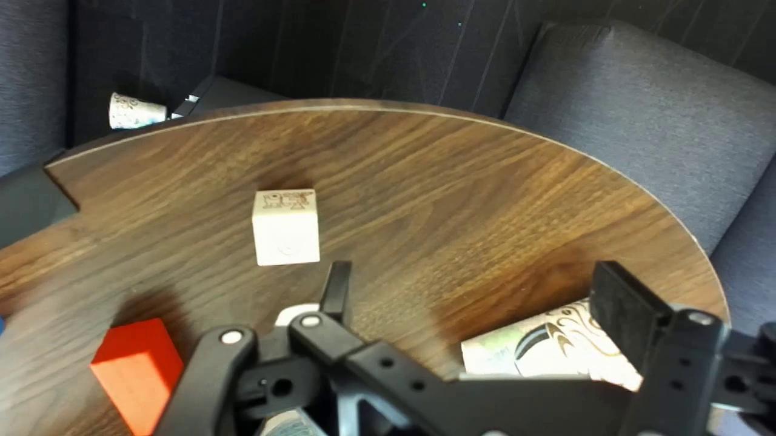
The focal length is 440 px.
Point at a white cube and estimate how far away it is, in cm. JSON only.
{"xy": [285, 236], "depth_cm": 21.8}
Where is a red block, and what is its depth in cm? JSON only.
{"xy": [143, 364], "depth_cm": 23.3}
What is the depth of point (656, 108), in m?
1.070
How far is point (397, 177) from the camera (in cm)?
25.0
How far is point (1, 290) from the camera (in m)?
0.234
